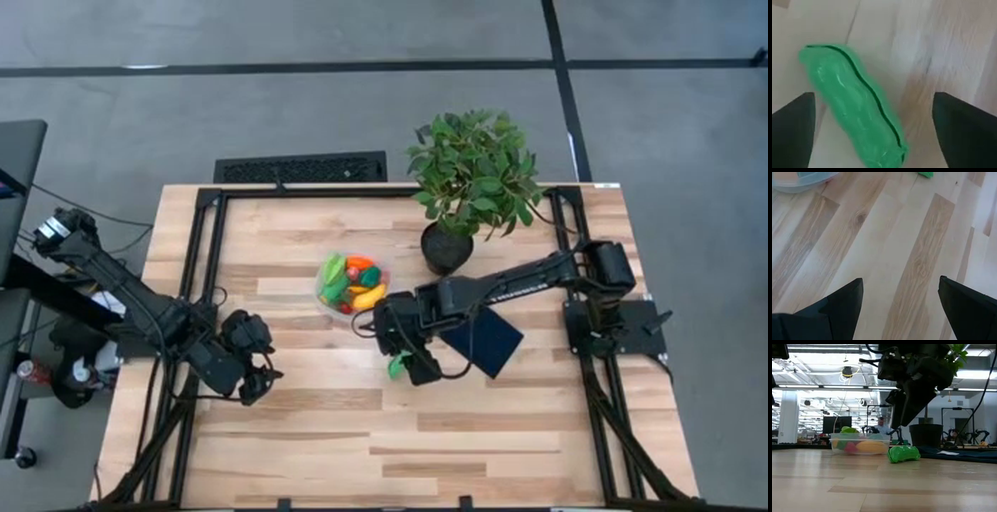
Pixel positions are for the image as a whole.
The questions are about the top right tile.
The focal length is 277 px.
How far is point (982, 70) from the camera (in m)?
0.17
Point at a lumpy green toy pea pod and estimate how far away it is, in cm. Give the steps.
Pixel: (852, 109)
Edges: (836, 120), (882, 90)
Apparent size = √((882 − 836)² + (120 − 90)²) = 55 px
Physical size ≈ 3.1 cm
Depth = focal length × physical size ÷ apparent size = 277 × 3.1 ÷ 55 = 15.6 cm
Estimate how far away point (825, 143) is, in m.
0.18
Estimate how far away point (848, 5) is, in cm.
17.8
